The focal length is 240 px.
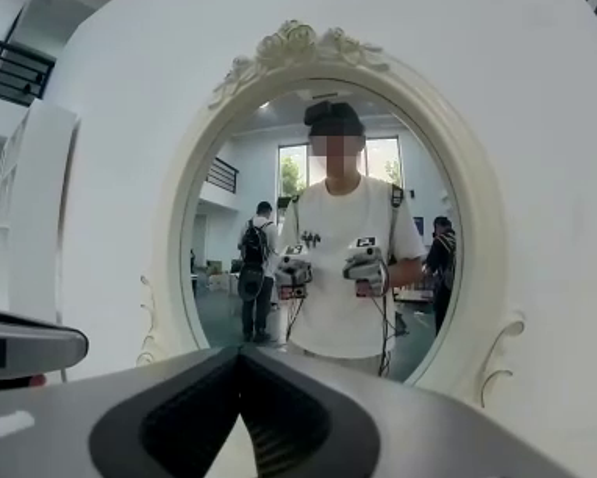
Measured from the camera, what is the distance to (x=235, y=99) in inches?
14.13

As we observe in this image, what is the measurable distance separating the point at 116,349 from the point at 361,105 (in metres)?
0.733

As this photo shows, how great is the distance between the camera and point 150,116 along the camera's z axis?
474 millimetres

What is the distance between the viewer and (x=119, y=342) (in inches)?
17.58

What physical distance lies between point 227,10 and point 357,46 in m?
0.406

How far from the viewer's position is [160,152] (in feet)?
1.455

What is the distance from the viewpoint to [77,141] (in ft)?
2.488

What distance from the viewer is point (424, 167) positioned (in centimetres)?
29.9

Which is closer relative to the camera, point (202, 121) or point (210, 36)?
point (202, 121)

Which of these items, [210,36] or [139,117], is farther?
[139,117]

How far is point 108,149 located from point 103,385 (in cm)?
81.7

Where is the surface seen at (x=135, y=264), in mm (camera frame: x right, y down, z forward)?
(-364, 63, 449)

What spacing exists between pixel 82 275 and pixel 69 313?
306 mm

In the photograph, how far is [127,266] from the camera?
0.462 metres

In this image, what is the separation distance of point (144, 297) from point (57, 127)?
115.0 cm

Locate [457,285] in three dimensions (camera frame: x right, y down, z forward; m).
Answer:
(0.200, 0.057, 0.281)

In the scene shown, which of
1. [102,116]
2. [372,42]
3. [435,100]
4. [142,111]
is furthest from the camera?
[102,116]

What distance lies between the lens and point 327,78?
32.6 cm

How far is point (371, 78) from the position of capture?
29.6 centimetres

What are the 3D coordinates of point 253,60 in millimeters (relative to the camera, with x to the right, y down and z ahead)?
(-61, -301, 333)

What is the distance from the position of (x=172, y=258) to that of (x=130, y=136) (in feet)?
1.356

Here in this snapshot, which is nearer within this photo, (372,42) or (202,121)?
(372,42)

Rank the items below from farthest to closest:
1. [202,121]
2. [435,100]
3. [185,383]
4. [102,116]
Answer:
[102,116] > [202,121] > [435,100] > [185,383]
